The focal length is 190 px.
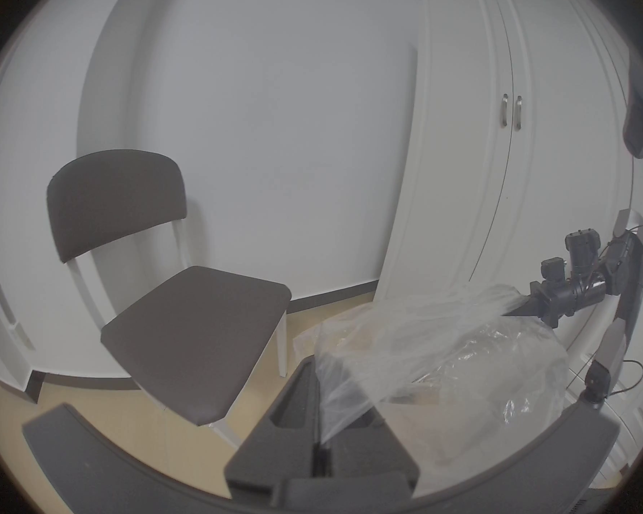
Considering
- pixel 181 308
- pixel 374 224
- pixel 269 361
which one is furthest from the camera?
pixel 374 224

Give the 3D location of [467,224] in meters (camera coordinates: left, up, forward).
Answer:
(-0.486, 0.110, 0.520)

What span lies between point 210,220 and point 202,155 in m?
0.245

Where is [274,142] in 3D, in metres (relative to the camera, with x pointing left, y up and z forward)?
(0.179, 0.440, 0.642)

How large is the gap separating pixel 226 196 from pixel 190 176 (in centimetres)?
15.5

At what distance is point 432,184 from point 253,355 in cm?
77.1

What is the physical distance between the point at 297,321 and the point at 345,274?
39.2cm

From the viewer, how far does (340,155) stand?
2.580 ft

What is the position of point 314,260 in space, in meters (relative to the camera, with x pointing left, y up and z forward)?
(0.038, -0.015, 0.964)

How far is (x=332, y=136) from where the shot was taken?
2.390ft

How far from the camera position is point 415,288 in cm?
74.4

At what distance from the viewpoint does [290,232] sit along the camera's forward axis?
0.839 meters

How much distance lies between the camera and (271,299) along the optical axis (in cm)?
45.5

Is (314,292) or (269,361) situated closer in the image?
(269,361)

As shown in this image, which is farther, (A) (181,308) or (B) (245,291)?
(B) (245,291)

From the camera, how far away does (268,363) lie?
28.41 inches

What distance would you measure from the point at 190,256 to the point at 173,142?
0.436 metres

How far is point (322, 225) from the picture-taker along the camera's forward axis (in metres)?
0.899

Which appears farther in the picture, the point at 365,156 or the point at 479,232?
the point at 365,156

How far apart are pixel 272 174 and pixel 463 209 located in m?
0.708

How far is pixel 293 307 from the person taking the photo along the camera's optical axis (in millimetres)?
1026

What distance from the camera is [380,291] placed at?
0.943m

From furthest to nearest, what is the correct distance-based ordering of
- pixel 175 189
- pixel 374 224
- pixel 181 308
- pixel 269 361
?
pixel 374 224 → pixel 269 361 → pixel 175 189 → pixel 181 308
